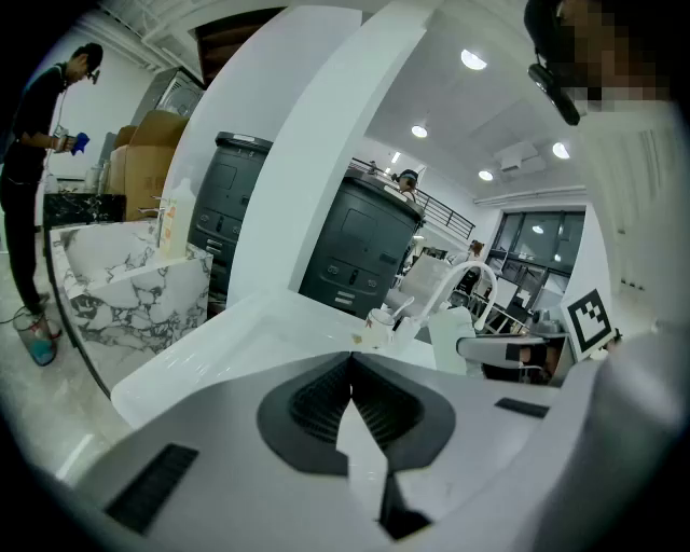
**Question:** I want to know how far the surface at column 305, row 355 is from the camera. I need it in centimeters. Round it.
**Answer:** 37cm, roughly.

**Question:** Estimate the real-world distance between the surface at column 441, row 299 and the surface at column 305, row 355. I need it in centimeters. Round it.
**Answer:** Around 123cm.

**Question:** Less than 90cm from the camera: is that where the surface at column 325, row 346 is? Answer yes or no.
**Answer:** Yes

